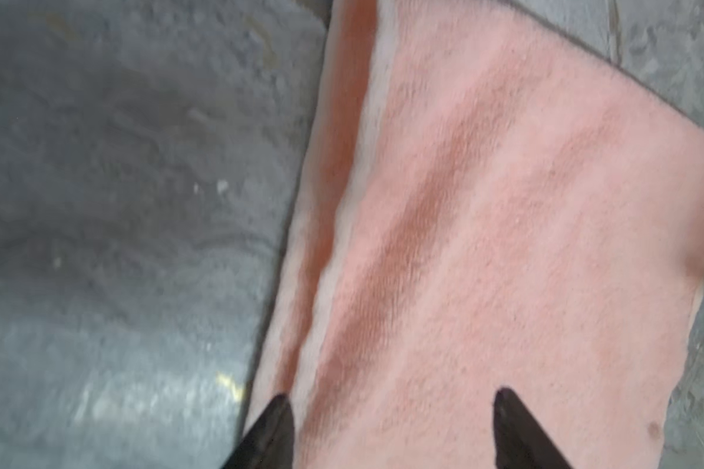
Does the left half of the photo contain less or more of the pink towel located at (519, 212) than the right half?
Answer:
less
If the pink towel located at (519, 212) were nudged away from the picture's centre line, which way would it travel, right or left?
Answer:
right
